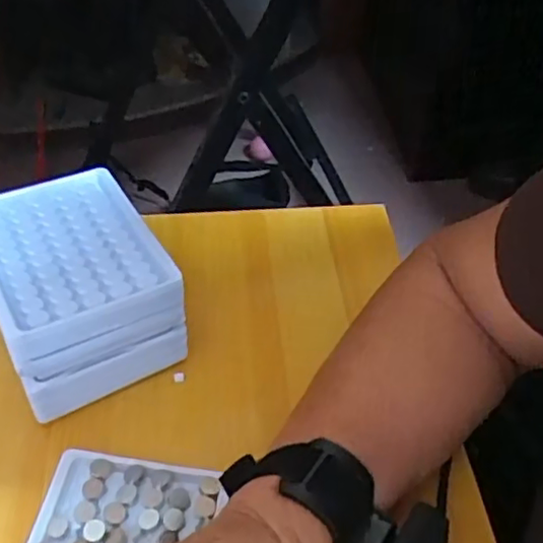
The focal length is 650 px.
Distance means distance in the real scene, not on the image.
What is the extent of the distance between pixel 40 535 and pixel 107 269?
14.5 cm

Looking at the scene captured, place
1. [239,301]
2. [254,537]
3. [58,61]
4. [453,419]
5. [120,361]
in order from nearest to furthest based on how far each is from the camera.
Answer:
[254,537] → [453,419] → [120,361] → [239,301] → [58,61]

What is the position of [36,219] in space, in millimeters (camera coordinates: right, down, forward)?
(-148, -32, 402)

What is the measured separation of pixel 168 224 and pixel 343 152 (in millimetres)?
977

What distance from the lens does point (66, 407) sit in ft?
1.238

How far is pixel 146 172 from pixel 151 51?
0.921 feet

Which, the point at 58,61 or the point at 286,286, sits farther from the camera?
the point at 58,61

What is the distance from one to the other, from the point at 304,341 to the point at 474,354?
13.2 cm

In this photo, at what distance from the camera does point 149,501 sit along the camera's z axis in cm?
34.6

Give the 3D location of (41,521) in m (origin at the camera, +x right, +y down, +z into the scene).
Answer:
(-0.121, 0.131, 0.339)

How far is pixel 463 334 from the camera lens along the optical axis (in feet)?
1.117

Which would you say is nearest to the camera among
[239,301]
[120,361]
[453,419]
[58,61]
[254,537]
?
[254,537]

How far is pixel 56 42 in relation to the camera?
122.7cm

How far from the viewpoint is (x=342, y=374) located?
13.22 inches

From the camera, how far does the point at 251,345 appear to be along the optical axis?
433 mm

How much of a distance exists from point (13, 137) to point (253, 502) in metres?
1.133

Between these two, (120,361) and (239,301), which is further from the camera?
(239,301)

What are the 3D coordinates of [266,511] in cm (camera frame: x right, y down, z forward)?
(-0.2, 9.9, 26.8)

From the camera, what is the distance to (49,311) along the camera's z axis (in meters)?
0.343

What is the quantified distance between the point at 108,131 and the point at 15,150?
0.189m

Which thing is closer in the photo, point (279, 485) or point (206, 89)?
point (279, 485)

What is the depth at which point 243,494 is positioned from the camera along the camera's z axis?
281 mm

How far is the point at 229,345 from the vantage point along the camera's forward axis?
0.430m
